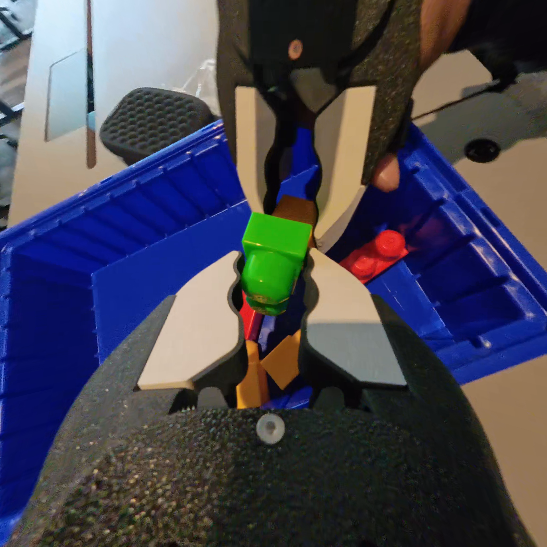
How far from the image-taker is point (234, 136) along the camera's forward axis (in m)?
0.136

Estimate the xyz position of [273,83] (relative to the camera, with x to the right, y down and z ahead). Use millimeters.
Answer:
(0, -97, 117)

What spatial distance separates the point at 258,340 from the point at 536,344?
0.208 metres

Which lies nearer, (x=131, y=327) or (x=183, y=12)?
(x=131, y=327)

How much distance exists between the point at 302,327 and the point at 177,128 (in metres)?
0.358

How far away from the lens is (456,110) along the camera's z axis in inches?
11.27

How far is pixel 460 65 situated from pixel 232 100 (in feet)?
1.211

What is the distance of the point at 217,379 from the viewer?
2.65 inches

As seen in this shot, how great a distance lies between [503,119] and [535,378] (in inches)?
11.22

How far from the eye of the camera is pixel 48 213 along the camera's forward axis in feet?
0.791

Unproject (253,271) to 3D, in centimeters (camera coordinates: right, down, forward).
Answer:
(-1.0, -0.1, 10.9)

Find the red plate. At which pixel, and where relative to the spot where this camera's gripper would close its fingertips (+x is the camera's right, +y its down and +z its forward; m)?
[376, 257], offset (0.103, -0.004, 0.086)

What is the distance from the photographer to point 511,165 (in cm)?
25.3

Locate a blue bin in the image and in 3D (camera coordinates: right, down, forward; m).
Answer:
[165,284], at (-0.141, 0.014, 0.300)

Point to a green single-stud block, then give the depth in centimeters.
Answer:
(275, 260), 11.0 centimeters

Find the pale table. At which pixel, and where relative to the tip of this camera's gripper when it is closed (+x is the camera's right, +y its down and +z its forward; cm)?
(521, 436), offset (20.5, 14.5, 4.6)

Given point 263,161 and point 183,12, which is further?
point 183,12

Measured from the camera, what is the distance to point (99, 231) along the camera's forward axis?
0.890ft

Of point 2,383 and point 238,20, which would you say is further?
point 2,383

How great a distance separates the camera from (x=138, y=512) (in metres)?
0.038

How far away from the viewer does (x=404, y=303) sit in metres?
0.234

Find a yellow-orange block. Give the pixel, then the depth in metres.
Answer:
(296, 208), 0.153 metres
